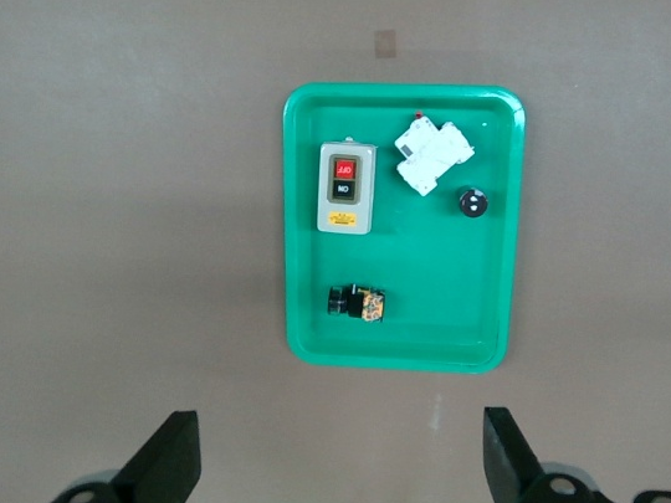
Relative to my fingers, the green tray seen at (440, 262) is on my right.
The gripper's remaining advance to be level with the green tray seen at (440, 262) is 16.3 in.
